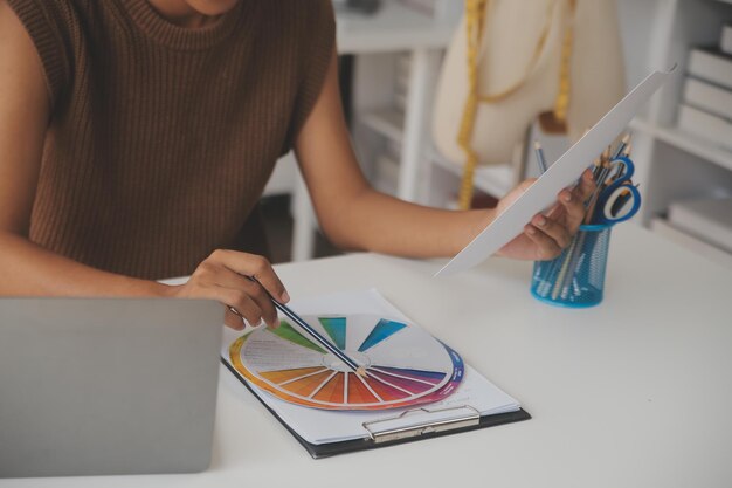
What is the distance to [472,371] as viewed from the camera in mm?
1070

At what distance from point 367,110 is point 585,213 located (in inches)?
84.3

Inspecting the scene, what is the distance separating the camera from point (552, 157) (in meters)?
2.72

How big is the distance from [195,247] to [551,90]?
891mm

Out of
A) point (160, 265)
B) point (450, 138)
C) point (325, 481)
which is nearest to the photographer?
point (325, 481)

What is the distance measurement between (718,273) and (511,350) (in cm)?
41

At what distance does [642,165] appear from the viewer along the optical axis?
8.21 ft

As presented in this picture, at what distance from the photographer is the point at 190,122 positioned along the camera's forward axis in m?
1.44

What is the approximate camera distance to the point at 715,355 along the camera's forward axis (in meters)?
1.17

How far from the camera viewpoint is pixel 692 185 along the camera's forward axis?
258 cm

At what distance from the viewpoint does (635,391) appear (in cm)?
108

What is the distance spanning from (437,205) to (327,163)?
1.62 m

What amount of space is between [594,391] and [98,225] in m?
0.70

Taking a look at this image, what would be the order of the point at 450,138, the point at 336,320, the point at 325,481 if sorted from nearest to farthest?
the point at 325,481
the point at 336,320
the point at 450,138

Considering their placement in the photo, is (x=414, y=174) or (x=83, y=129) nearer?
(x=83, y=129)

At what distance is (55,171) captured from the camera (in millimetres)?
1366

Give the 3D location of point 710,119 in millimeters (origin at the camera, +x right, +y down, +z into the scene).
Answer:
(751, -270, 2322)

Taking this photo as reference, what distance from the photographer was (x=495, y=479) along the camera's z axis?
0.90 metres

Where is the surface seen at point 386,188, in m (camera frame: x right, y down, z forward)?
(0.06, -0.17, 3.38)

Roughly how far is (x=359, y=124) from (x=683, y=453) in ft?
8.13

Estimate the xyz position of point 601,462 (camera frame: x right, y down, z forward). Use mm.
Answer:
(208, 193, 941)

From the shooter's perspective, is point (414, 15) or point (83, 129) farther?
point (414, 15)

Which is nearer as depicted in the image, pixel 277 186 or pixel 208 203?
pixel 208 203
